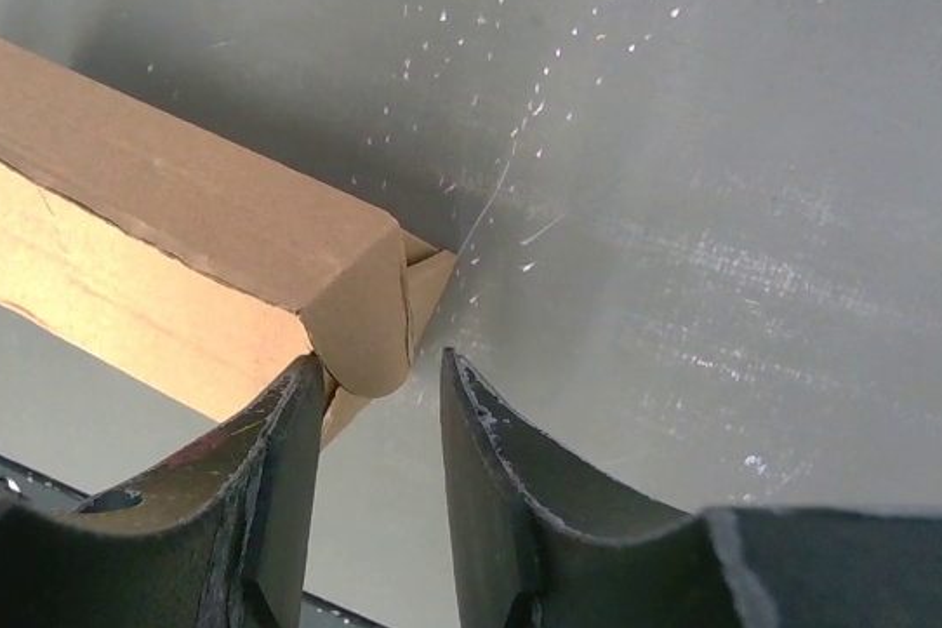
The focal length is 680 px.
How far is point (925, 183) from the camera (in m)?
0.208
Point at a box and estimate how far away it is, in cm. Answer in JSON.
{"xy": [176, 253], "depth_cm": 16.0}
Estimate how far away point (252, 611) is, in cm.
7.5
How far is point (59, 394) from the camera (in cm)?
30.7
